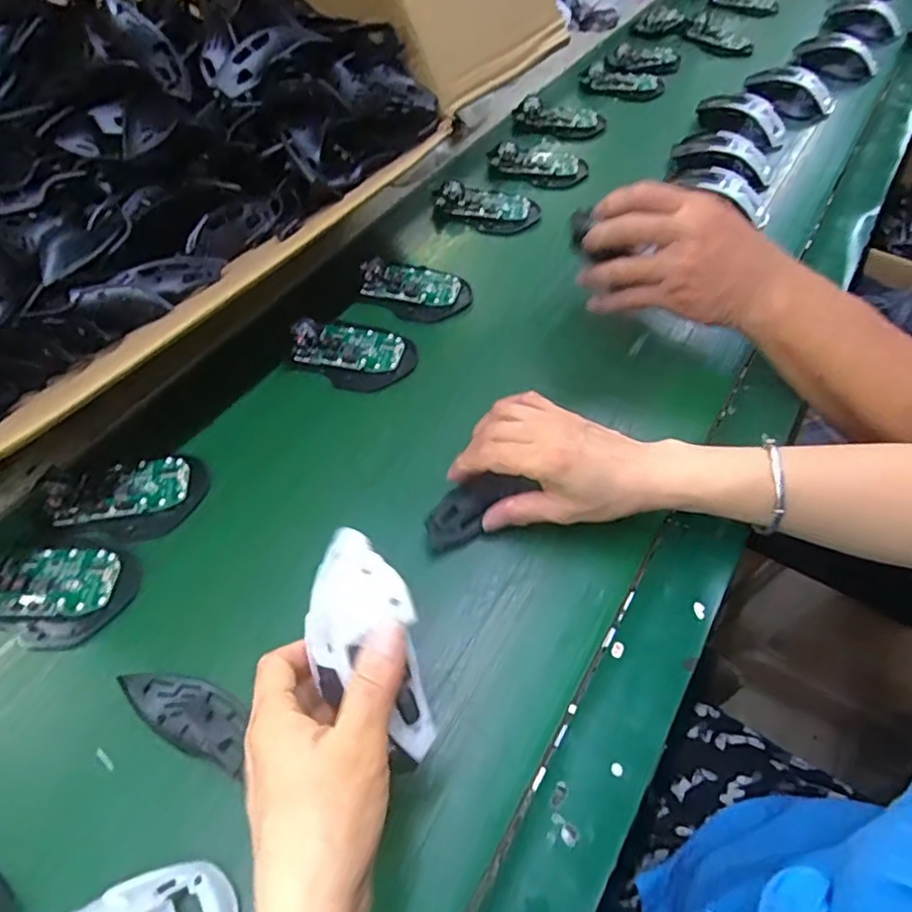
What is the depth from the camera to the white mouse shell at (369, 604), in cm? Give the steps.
Opposite edges: (361, 532), (401, 767)
Physical span across the view ~ 11.2 cm
Span in pixels = sqrt((401 - 361)**2 + (767 - 532)**2) = 238 px
Focal length ~ 610 px
Depth = focal length * physical span / span in pixels = 610 * 11.2 / 238 = 28.7 cm
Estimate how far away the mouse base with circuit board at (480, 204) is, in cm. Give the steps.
Opposite edges: (432, 201), (540, 218)
Physical span across the view ~ 11.8 cm
Span in pixels = sqrt((540 - 432)**2 + (218 - 201)**2) = 109 px
Depth = focal length * physical span / span in pixels = 610 * 11.8 / 109 = 66.0 cm
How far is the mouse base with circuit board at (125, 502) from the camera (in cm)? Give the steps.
Opposite edges: (41, 516), (209, 484)
Physical span across the view ~ 12.2 cm
Span in pixels = sqrt((209 - 41)**2 + (516 - 484)**2) = 171 px
Depth = focal length * physical span / span in pixels = 610 * 12.2 / 171 = 43.5 cm
